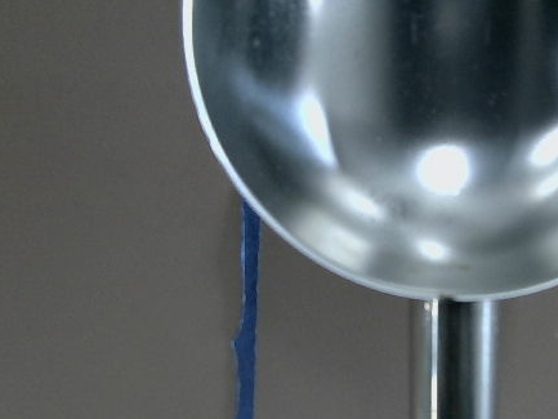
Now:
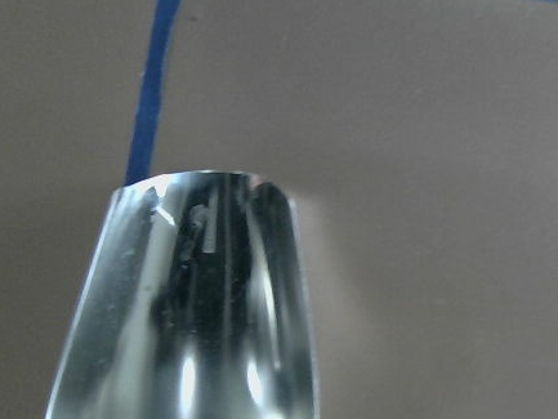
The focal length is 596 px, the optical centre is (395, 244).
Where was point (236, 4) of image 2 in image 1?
out of view
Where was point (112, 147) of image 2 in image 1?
out of view
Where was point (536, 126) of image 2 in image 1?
out of view
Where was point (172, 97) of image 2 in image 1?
out of view
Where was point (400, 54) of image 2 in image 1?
out of view
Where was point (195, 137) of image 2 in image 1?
out of view
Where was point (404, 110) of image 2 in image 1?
out of view
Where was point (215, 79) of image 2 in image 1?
out of view
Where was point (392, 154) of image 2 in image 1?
out of view
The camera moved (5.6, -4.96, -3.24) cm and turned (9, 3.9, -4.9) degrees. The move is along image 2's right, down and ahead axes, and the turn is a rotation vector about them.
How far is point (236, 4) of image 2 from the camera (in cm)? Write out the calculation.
Match in image 1: out of view, so can't triangulate
Depth ~ 25.6 cm
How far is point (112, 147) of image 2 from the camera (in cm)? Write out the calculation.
Match in image 1: out of view, so can't triangulate
Depth ~ 25.5 cm
